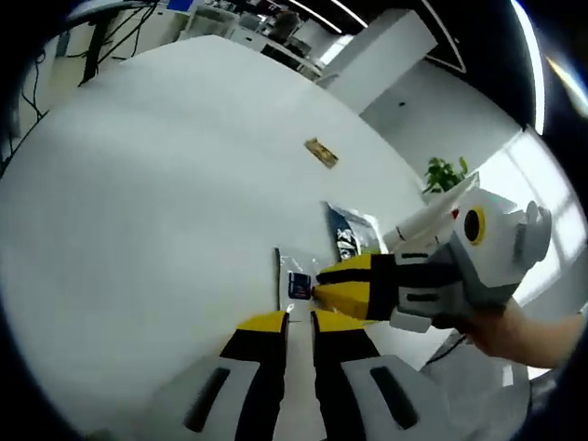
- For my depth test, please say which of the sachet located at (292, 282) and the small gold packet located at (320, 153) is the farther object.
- The small gold packet
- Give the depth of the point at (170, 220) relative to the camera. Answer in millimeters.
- 120 mm
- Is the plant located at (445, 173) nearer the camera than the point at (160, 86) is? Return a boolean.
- False
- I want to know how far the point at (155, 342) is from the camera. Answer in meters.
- 0.074 m
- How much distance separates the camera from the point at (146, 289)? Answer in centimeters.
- 8.7 cm
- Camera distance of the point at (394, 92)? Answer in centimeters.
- 267.4 cm
